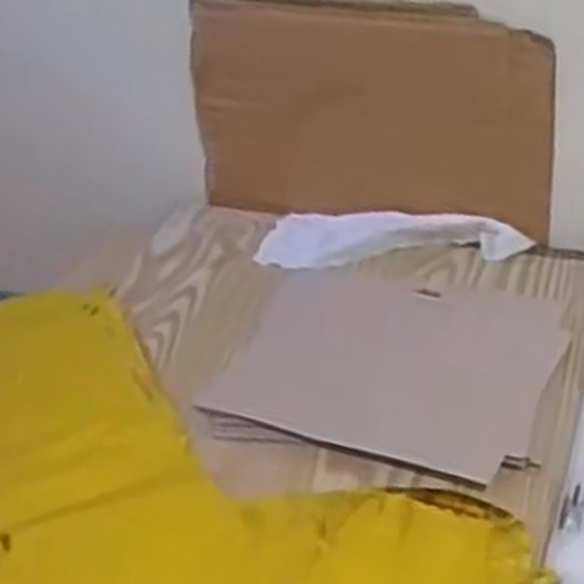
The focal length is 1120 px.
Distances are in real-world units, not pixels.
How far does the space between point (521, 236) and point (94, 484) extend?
372 millimetres

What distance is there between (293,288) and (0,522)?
0.276 metres

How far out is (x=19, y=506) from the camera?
64.5 centimetres

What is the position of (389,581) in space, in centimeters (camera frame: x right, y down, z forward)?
(4.9, 14.4, 56.4)

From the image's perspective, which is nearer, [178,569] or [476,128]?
[178,569]

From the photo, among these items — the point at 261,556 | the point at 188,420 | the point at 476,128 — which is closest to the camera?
the point at 261,556

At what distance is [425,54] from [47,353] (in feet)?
1.114

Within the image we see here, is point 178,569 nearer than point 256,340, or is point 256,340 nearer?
point 178,569

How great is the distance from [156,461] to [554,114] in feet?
1.231

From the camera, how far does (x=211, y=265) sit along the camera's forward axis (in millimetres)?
861

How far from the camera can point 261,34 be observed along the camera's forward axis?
2.744 ft

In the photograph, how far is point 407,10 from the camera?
794 millimetres

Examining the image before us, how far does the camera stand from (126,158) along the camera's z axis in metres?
1.361

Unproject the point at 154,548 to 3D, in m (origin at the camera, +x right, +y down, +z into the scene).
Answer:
(-0.071, 0.133, 0.601)

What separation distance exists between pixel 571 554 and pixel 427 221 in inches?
13.74

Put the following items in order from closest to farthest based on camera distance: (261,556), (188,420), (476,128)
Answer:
(261,556) → (188,420) → (476,128)

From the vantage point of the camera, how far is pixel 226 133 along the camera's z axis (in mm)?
906

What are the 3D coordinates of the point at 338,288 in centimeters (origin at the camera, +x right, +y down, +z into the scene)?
(3.5, -0.3, 81.4)

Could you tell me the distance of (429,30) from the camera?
79.7 centimetres

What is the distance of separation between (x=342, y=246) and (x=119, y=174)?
0.571 metres

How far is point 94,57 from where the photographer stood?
4.303 feet

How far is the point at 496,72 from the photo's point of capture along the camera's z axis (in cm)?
79.3

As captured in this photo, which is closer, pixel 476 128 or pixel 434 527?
pixel 434 527
